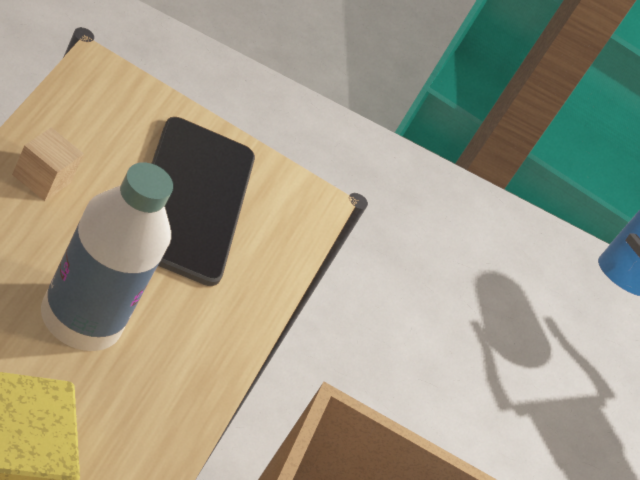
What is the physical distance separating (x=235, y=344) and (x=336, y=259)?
28.17 inches

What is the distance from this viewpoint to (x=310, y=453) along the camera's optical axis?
1537 mm

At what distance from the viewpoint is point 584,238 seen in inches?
83.91

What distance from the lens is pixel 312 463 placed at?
154.4cm

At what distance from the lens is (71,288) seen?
113.2 centimetres

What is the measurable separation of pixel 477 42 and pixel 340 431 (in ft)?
5.27

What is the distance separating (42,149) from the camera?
48.28 inches

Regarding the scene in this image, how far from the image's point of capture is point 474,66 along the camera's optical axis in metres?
3.01

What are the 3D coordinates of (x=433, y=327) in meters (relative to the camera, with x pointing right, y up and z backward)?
(0.123, -0.095, -1.923)

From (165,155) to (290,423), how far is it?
0.51 m

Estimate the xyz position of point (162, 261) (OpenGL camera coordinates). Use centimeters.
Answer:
(-10.9, -1.5, -123.6)

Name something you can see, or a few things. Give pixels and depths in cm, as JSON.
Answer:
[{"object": "bottle", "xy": [109, 260], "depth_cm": 110.4}]

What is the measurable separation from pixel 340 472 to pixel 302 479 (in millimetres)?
40

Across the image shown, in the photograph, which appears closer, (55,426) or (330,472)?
(55,426)

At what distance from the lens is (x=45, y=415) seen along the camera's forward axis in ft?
3.53

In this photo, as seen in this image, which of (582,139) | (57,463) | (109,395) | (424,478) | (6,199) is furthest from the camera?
(582,139)

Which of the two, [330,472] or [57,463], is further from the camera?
[330,472]

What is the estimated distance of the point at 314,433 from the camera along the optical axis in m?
1.52
